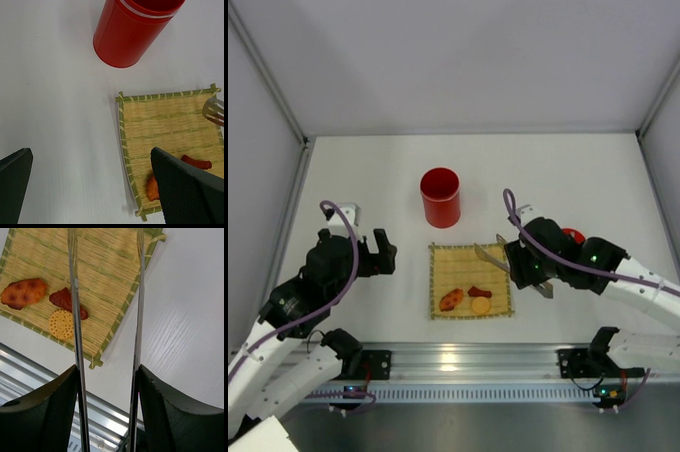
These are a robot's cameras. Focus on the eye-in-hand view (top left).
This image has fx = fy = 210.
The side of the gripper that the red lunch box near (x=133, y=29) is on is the right.
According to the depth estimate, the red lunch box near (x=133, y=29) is 29.9 centimeters from the camera.
